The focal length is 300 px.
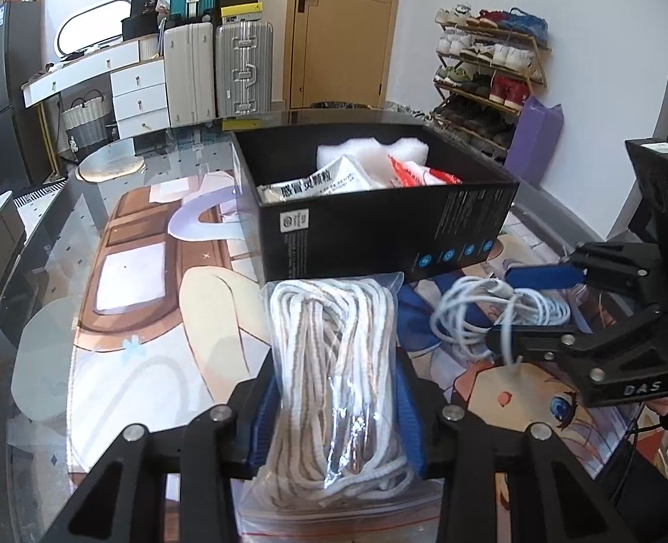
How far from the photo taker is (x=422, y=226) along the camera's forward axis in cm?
16.3

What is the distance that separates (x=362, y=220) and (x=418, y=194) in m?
0.032

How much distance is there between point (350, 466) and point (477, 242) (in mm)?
172

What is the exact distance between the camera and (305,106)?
7.307 feet

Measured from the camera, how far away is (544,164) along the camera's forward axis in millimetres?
1228

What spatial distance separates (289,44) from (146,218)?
90.29 inches

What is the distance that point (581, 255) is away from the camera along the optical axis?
6.30 inches

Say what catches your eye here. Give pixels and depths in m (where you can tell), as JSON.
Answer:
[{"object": "shoe rack", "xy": [487, 74], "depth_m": 1.288}, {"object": "white medicine packet", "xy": [320, 181], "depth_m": 0.184}, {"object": "printed mat", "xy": [143, 295], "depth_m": 0.171}, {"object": "red-and-white packet", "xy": [418, 177]}, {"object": "cable", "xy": [487, 305]}, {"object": "black box", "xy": [380, 241], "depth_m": 0.158}]

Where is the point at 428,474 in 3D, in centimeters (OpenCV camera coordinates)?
(2.5, 5.3, 6.3)

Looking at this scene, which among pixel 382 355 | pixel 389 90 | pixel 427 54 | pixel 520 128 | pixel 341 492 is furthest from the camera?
pixel 389 90

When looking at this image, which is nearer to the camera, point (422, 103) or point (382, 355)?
point (382, 355)

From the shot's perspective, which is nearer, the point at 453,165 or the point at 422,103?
the point at 453,165

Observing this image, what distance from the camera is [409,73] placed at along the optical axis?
2.029 meters

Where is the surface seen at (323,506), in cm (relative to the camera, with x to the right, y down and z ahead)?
(-0.4, 9.1, 9.0)

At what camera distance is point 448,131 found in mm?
1688

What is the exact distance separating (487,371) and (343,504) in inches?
4.31

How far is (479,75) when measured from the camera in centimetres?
133.3

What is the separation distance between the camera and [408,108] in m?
2.142
